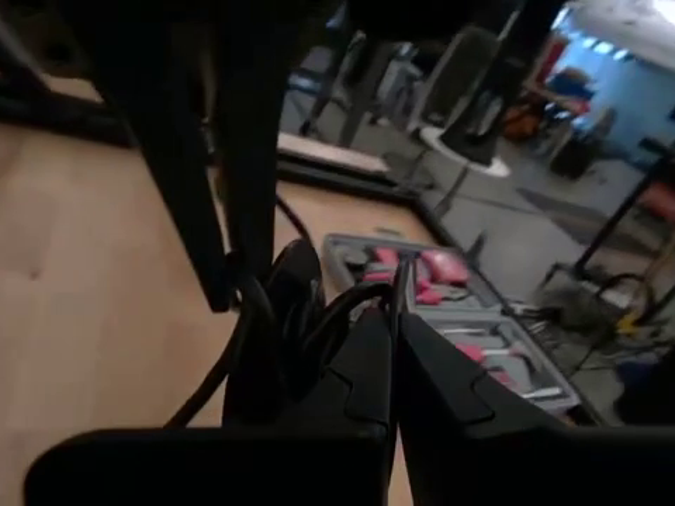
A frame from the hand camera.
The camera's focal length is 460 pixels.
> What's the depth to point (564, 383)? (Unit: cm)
44.8 cm
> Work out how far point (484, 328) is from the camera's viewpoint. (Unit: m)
0.490 m
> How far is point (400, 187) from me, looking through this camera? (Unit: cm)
73.5 cm
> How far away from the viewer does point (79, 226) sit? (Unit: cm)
39.5 cm
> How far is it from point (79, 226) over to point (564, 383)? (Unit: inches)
18.8 in
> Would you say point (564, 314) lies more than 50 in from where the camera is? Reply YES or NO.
YES
